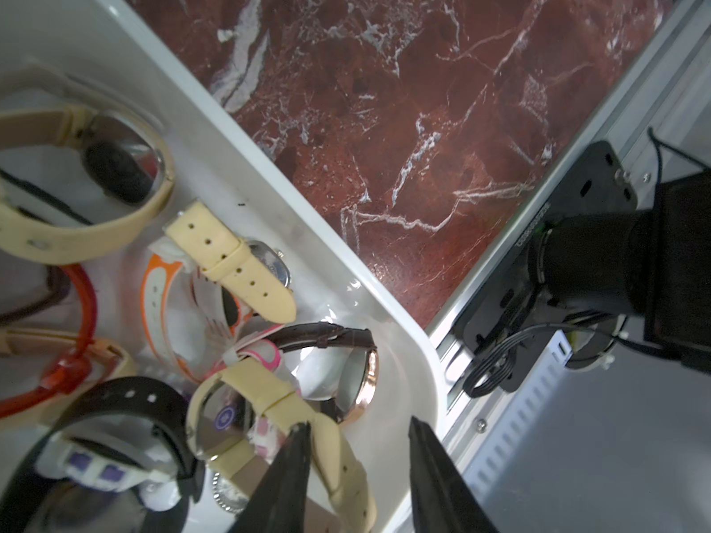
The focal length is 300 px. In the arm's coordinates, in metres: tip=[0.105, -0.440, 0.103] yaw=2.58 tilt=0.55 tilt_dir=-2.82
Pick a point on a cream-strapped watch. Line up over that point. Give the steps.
Cream-strapped watch: at (273, 402)
Where the gripper would land: (311, 358)
Gap right in the picture ~ -0.025 m
Gap up in the picture ~ 0.004 m
Picture right, in the arm's axes = (cos(yaw), sin(yaw)) = (cos(2.58), sin(2.58)) = (-0.846, 0.533)
Picture up, in the arm's axes = (-sin(yaw), cos(yaw)) = (-0.533, -0.846)
Move = gap right * picture right + gap up * picture up = -0.025 * (-0.846, 0.533) + 0.004 * (-0.533, -0.846) = (0.019, -0.017) m
Goal = tip + move = (0.105, -0.440) + (0.019, -0.017) = (0.124, -0.457) m
Distance to move = sqrt(0.019**2 + (-0.017)**2) = 0.025 m
Lined up already (within 0.02 m)? 0.025 >= 0.02, so no
